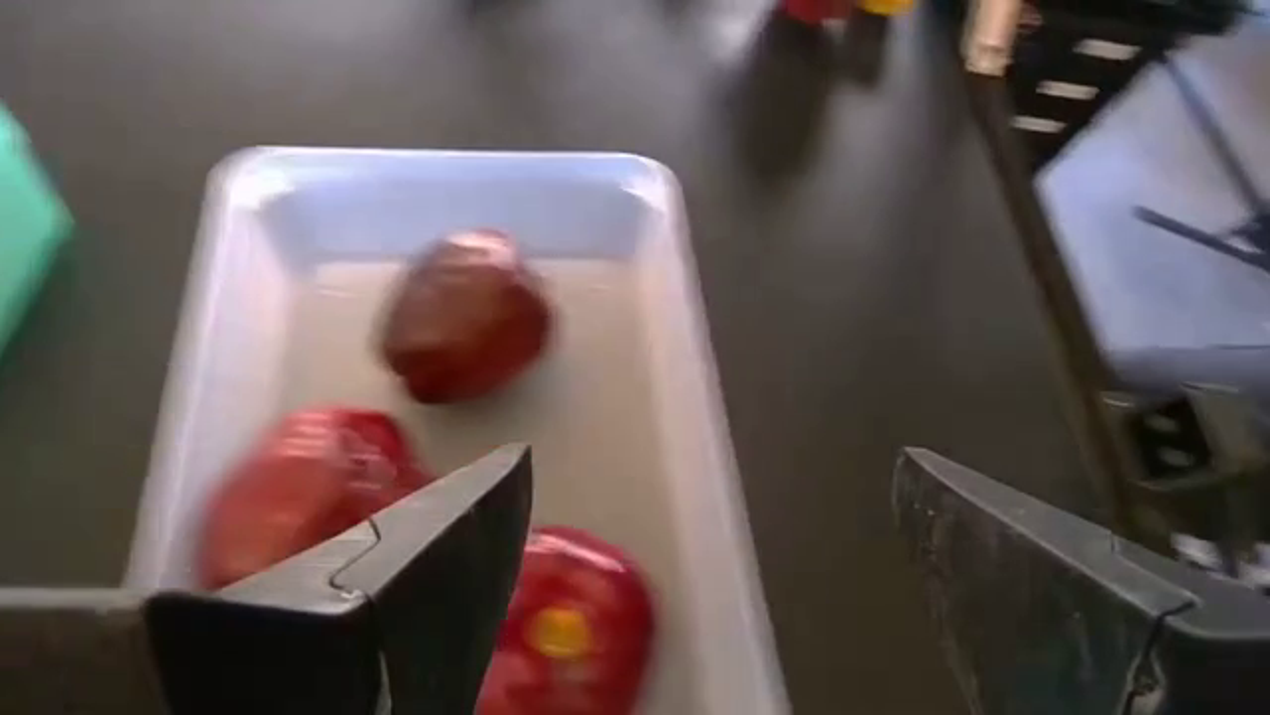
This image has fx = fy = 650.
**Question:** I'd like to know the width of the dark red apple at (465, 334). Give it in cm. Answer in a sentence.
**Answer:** For the dark red apple at (465, 334), the width is 7 cm.

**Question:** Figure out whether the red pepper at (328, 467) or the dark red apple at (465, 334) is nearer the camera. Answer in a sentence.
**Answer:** Between the dark red apple at (465, 334) and the red pepper at (328, 467), the one closer to the camera is the red pepper.

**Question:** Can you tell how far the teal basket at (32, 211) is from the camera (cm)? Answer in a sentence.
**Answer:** The distance from the camera to the teal basket at (32, 211) comes out to 28 cm.

